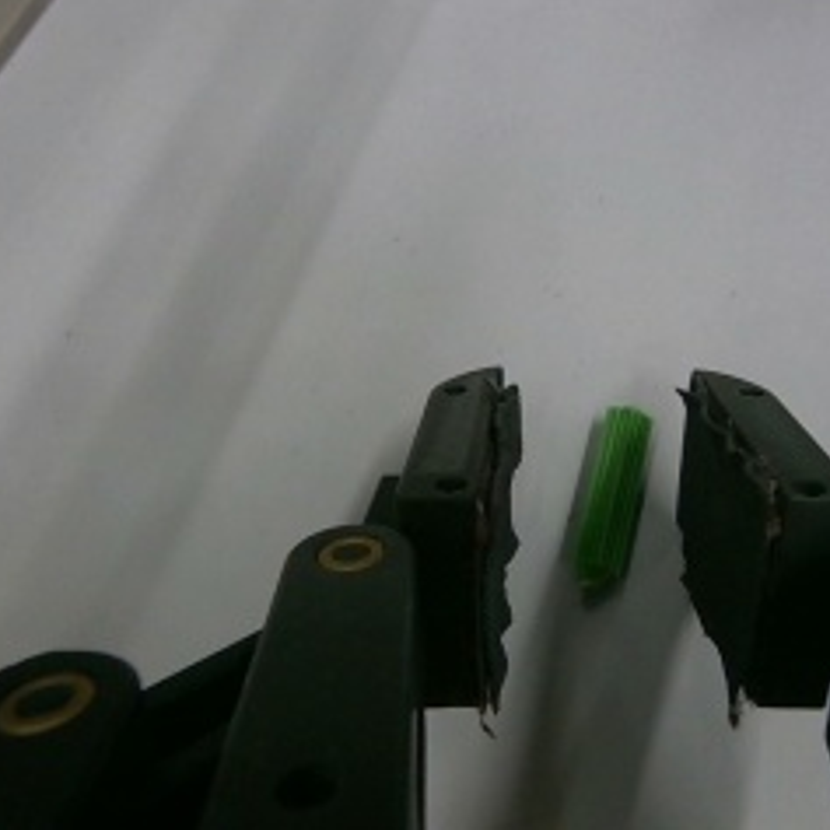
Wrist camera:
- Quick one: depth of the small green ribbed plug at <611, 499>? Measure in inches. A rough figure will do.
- 4 in.
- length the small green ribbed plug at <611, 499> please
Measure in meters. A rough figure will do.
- 0.03 m.
